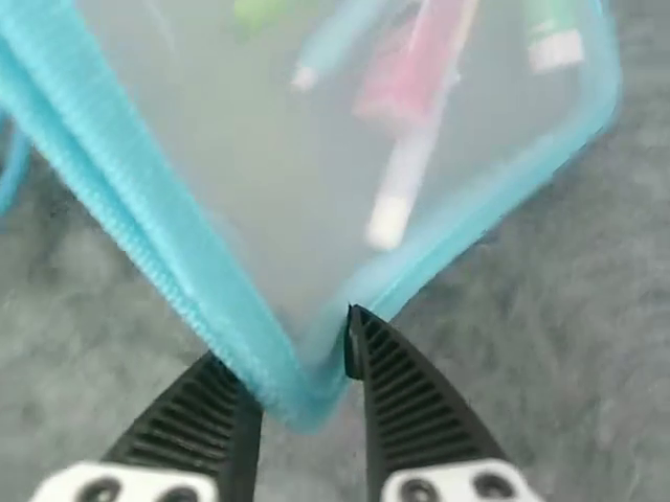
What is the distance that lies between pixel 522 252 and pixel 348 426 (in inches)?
3.94

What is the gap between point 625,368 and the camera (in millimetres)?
199

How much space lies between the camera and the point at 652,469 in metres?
0.197

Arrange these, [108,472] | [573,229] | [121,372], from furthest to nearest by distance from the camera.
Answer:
[573,229] → [121,372] → [108,472]

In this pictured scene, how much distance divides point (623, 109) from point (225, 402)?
0.210 m

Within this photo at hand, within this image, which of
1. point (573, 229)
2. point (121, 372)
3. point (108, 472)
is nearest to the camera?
point (108, 472)

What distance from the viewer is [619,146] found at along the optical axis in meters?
0.208

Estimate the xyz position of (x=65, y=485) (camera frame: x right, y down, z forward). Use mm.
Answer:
(-39, 33, 66)

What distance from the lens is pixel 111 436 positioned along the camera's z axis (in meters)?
0.170

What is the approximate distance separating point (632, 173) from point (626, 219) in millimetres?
21

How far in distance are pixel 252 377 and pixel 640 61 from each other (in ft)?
0.734

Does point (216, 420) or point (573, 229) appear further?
point (573, 229)

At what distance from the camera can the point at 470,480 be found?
7.0 centimetres

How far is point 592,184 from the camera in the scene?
8.06 inches

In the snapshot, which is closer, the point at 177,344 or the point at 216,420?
the point at 216,420

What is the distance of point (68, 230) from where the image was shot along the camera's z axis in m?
0.174

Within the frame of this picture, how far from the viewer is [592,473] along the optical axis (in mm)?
193

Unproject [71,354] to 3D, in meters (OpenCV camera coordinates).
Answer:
(-0.098, 0.037, 0.170)

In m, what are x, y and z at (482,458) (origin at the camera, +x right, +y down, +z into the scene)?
(0.022, 0.033, 0.076)

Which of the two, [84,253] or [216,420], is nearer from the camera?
[216,420]

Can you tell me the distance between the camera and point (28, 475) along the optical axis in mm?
166

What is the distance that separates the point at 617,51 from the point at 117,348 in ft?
0.796

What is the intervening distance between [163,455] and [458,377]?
0.138 m
